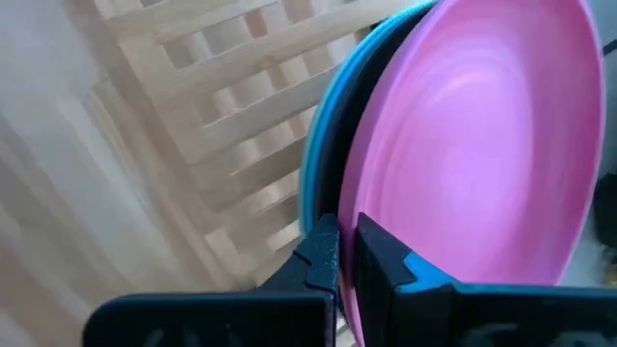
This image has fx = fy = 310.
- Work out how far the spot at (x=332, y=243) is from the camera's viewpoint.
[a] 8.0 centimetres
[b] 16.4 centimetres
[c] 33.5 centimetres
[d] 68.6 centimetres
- [a] 8.0 centimetres
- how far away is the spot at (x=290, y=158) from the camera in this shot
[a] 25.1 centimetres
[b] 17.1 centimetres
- [b] 17.1 centimetres
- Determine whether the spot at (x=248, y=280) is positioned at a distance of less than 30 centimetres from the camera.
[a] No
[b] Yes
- [a] No
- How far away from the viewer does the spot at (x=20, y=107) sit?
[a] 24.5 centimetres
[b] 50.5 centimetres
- [a] 24.5 centimetres
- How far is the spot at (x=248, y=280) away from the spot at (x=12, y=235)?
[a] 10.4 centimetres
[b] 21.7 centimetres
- [b] 21.7 centimetres
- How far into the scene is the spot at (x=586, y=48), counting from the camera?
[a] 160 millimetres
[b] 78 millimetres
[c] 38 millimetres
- [a] 160 millimetres
